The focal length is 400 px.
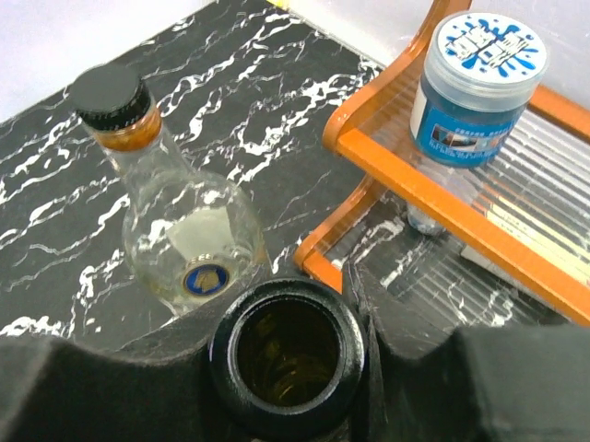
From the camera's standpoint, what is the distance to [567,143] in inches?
10.25

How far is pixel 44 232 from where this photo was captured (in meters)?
0.43

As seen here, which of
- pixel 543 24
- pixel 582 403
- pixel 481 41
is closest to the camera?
pixel 582 403

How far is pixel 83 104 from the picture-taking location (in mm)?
159

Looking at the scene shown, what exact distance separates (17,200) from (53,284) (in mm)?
117

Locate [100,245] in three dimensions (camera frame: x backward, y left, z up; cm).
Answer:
(-41.8, 19.4, -2.5)

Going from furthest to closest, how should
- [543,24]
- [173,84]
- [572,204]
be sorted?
1. [173,84]
2. [543,24]
3. [572,204]

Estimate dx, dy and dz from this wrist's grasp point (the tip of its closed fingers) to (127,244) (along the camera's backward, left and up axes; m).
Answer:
(-0.093, 0.102, 0.005)

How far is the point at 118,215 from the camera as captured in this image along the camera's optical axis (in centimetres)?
43.4

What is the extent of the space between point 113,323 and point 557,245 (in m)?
0.36

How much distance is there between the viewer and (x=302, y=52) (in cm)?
54.4

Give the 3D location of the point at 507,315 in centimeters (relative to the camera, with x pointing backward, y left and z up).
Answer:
(-35.1, -19.6, -8.7)

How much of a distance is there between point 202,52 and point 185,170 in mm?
399

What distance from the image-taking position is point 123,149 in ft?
0.57

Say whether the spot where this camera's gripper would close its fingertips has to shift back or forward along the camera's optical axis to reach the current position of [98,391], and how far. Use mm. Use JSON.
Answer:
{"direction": "back", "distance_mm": 118}

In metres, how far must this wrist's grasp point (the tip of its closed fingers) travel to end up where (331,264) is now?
0.23

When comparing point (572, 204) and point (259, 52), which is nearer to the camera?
point (572, 204)

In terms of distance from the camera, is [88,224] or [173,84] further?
[173,84]

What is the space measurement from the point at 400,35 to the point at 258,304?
0.50 metres

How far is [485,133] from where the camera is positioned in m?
0.22

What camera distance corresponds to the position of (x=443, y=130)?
0.761 ft

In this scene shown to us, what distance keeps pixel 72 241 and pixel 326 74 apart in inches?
14.01

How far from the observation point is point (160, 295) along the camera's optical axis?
26.0cm

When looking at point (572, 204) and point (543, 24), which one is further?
point (543, 24)

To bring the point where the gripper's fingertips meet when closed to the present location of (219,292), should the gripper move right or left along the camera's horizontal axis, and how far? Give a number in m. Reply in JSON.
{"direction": "left", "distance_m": 0.050}

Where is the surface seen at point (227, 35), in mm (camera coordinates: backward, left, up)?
(-570, 93, 260)

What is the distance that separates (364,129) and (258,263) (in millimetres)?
115
